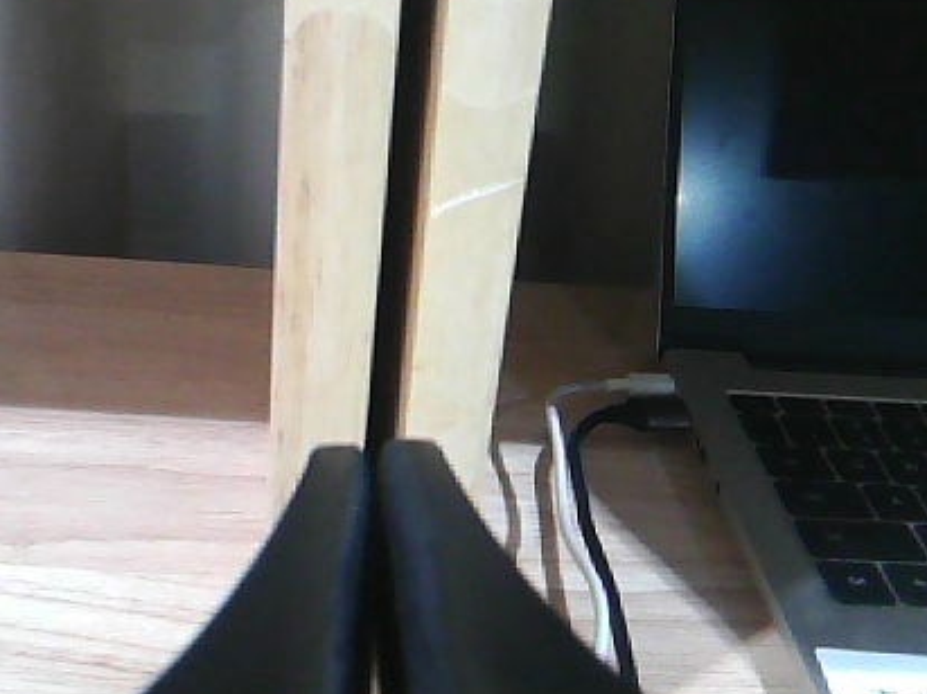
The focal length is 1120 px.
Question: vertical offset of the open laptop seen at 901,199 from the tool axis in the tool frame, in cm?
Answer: The up/down move of the end effector in its own frame that lines it up with the open laptop seen at 901,199 is 7.7 centimetres down.

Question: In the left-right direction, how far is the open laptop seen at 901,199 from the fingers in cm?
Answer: For the open laptop seen at 901,199: 21.5 centimetres right.

